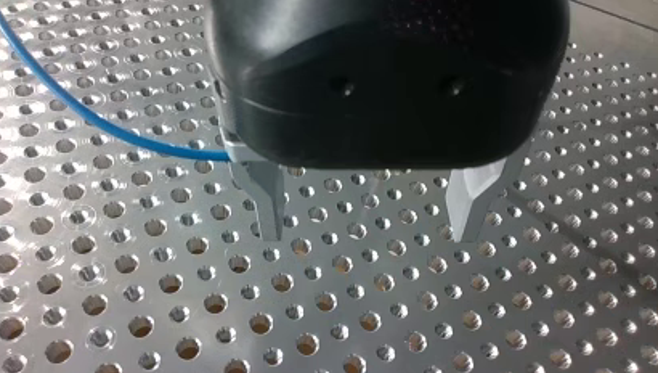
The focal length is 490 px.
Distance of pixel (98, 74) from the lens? Approximately 25.8 centimetres
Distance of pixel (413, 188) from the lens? Approximately 24.9 centimetres
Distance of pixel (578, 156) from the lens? Approximately 28.3 centimetres
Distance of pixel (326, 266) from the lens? Approximately 20.8 centimetres
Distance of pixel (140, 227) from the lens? Approximately 20.7 centimetres
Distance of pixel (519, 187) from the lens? Approximately 26.4 centimetres
